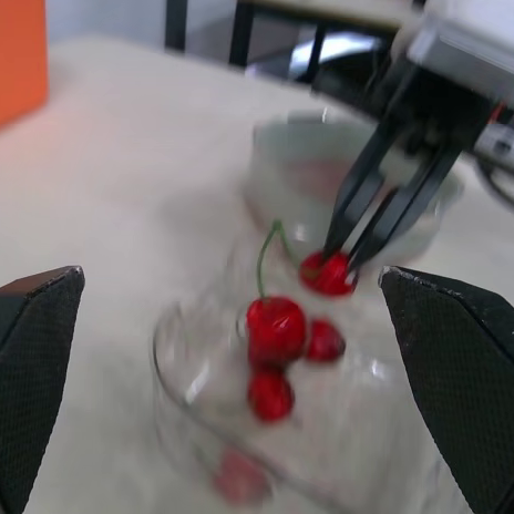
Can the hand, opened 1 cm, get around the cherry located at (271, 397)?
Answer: No.
